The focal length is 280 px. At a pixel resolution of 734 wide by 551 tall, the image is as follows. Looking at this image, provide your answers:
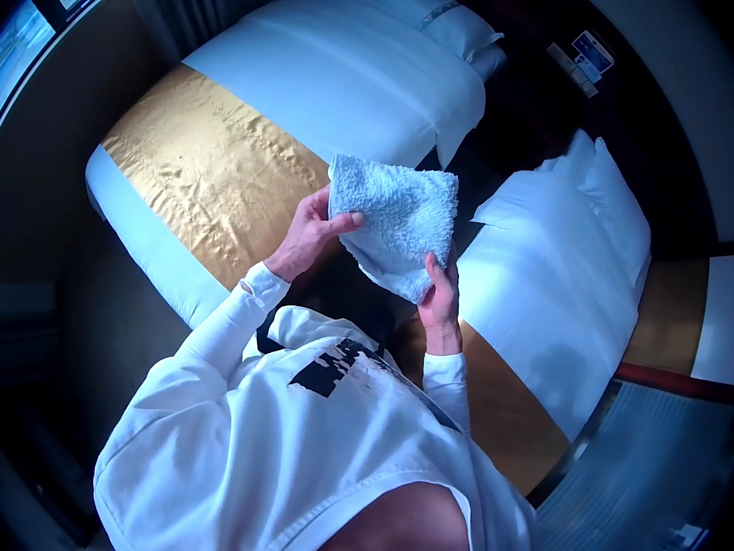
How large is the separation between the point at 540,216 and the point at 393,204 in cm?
100.9

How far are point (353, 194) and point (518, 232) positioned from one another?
95.0 centimetres

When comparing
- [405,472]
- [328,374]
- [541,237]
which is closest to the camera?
[405,472]

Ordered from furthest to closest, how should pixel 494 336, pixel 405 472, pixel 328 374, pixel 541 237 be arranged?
pixel 541 237
pixel 494 336
pixel 328 374
pixel 405 472

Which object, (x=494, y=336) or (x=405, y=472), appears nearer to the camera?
(x=405, y=472)

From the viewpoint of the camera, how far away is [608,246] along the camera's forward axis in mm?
1070

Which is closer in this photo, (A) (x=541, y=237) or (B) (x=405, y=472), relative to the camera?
(B) (x=405, y=472)

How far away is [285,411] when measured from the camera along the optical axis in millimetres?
174

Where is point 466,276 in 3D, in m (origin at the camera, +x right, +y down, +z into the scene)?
(0.367, 0.005, 1.002)

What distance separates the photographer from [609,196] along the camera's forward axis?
1053 millimetres

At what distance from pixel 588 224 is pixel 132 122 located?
206.5cm

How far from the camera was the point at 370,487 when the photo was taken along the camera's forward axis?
13.4 cm

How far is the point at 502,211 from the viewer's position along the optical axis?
1.087 m

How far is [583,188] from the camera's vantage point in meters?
1.030

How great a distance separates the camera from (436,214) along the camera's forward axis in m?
0.334

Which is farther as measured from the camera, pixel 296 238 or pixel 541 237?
pixel 541 237

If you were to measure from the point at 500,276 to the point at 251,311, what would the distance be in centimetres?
90.0

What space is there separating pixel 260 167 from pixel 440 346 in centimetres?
73.6

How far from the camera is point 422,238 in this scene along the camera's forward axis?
35.2cm

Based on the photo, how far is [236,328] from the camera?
1.059ft

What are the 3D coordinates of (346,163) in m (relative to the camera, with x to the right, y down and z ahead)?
(-0.025, -0.138, 0.331)

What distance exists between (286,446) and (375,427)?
7.5 cm

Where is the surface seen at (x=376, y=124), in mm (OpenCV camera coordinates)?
(35, -526, 886)
